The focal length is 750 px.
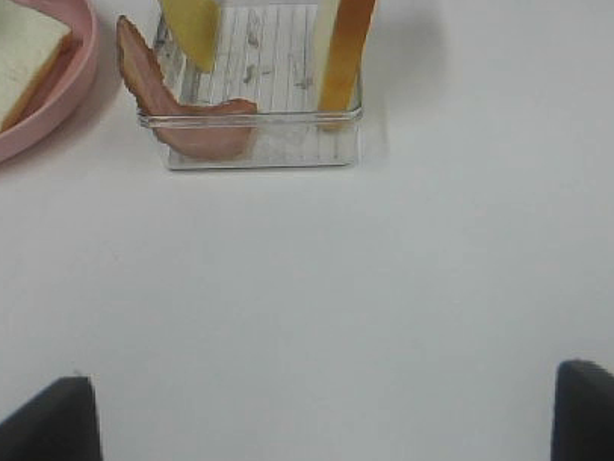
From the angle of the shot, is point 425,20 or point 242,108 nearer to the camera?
point 242,108

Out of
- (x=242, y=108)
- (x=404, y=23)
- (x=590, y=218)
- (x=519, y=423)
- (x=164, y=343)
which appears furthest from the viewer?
(x=404, y=23)

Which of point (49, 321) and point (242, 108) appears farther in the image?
point (242, 108)

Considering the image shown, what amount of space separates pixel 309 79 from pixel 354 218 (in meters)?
0.130

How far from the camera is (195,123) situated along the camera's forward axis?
0.451 m

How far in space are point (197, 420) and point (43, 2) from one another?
365 mm

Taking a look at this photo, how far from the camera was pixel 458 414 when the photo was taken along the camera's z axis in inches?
14.32

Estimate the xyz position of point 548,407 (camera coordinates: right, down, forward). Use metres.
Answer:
(0.116, 0.085, 0.363)

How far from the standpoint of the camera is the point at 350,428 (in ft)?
1.192

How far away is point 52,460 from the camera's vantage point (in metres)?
0.100

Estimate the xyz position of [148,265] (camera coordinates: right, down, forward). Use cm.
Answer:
(-9.0, 2.0, 43.4)

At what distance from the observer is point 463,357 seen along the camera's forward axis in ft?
1.255

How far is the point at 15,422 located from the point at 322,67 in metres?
0.380

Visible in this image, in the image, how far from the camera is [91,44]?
513 mm

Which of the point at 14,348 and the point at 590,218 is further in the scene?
the point at 590,218

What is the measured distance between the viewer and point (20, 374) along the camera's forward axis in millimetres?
395

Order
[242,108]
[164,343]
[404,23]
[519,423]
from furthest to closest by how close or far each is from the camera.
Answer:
[404,23]
[242,108]
[164,343]
[519,423]

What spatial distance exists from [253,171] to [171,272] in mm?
87

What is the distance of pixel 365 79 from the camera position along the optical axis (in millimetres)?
522

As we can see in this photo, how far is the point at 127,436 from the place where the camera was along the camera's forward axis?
1.213 feet

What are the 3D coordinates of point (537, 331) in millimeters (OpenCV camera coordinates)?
(119, 52, 390)

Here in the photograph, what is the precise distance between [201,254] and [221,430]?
0.109 meters

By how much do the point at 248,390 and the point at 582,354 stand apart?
169 mm
